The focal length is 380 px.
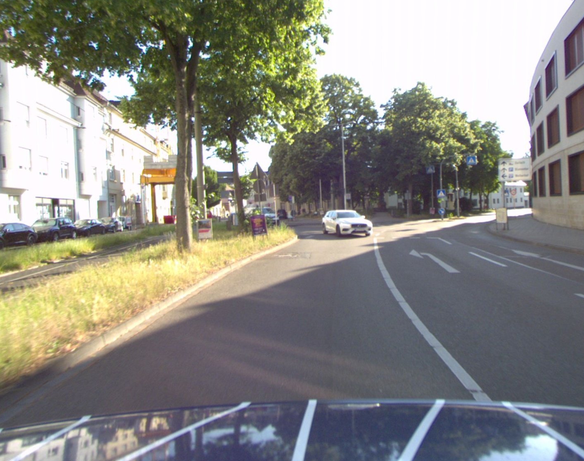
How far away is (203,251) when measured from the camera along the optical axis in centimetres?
1170

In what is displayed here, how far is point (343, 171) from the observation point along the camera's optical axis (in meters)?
41.5

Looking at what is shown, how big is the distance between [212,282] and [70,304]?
306 cm

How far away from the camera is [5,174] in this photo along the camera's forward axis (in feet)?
86.9

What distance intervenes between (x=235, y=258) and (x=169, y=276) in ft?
12.6

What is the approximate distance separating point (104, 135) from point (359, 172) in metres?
29.1

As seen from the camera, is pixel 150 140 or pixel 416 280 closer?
pixel 416 280

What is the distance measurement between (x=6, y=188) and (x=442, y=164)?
4169 centimetres

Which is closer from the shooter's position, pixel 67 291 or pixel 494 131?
pixel 67 291

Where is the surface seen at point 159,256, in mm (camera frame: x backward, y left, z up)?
(-11460, 3865, -746)

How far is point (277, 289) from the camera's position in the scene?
7943 mm

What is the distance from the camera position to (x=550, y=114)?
22014 millimetres

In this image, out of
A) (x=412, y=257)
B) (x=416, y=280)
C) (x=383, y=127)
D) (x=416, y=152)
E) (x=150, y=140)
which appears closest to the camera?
(x=416, y=280)

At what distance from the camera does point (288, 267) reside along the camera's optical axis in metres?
10.8

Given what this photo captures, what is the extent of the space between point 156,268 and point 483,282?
7932 millimetres

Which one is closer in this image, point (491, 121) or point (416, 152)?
point (416, 152)

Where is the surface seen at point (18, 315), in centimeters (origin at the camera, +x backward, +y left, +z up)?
(-604, 412, -127)

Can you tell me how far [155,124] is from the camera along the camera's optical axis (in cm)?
1912

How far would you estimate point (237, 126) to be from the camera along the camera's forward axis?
19.4 metres

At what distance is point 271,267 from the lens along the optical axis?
432 inches

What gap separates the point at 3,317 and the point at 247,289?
13.1 ft

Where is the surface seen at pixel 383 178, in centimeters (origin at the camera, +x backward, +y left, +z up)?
(-4744, -1194, 670)

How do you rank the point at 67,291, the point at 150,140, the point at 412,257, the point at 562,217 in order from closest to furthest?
the point at 67,291
the point at 412,257
the point at 562,217
the point at 150,140
